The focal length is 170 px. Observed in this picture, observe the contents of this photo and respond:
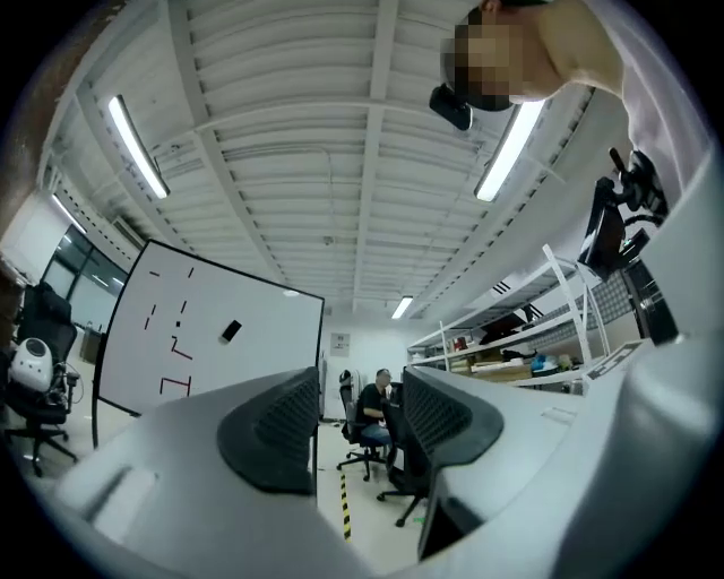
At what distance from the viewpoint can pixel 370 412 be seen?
5.696 ft

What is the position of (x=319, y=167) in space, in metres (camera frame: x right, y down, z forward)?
(-0.431, -1.198, 1.469)

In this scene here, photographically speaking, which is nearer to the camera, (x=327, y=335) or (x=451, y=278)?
(x=451, y=278)

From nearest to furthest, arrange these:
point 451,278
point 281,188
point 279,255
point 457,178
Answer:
point 457,178, point 281,188, point 279,255, point 451,278

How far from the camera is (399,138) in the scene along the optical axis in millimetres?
1203

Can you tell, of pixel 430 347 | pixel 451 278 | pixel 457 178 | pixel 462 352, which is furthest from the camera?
pixel 430 347

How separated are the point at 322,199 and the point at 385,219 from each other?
80.2cm

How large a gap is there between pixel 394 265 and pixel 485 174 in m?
2.020

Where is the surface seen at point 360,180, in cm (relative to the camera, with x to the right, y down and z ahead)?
(-2.7, -111.7, 159.6)

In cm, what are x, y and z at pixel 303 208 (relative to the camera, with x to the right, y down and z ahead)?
(-72.2, -97.2, 191.5)

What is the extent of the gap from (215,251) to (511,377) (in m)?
4.662

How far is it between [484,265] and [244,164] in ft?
11.957

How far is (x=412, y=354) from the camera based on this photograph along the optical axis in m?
4.356

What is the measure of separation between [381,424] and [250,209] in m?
3.087

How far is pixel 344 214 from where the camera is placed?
2.003 m

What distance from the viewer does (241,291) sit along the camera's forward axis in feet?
2.875

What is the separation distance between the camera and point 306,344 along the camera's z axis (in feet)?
3.321

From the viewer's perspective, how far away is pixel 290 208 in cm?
190.4

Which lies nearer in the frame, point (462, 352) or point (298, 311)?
point (298, 311)

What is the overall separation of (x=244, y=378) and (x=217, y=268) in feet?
2.093

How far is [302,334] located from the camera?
1.023 m

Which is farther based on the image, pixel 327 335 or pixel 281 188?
pixel 327 335

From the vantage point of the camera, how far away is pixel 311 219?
2.079 m
